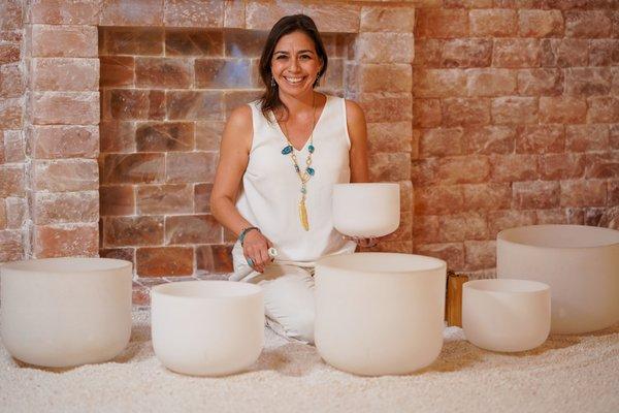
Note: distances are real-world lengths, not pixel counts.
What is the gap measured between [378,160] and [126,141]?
109 centimetres

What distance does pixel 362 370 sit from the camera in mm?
2439

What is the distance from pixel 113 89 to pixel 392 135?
122 centimetres

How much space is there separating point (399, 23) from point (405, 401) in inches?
78.9

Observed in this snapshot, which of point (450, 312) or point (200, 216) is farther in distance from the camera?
point (200, 216)

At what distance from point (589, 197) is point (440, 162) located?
846mm

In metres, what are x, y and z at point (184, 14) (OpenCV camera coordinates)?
(-0.51, -0.78, 3.57)

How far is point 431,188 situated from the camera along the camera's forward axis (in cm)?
418

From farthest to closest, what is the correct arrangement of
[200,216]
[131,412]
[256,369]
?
[200,216] > [256,369] > [131,412]

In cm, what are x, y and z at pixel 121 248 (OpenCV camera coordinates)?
(-81, 18, 380)

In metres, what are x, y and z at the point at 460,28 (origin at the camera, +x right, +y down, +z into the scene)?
(0.71, -0.83, 4.12)

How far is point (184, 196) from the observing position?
3869 millimetres

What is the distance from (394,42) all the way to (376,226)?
4.05 feet

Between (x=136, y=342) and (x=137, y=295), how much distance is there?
32.6 inches

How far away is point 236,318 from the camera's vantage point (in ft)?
7.90

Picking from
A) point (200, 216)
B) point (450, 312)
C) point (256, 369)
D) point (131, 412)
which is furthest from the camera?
point (200, 216)

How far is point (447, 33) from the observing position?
162 inches

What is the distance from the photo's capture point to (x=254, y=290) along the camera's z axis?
2607 millimetres

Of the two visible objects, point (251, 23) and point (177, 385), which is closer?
point (177, 385)

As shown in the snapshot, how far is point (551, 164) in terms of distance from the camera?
4.36 metres

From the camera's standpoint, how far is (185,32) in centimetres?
379

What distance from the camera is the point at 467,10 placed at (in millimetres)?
4125

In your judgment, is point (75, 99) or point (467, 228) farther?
point (467, 228)
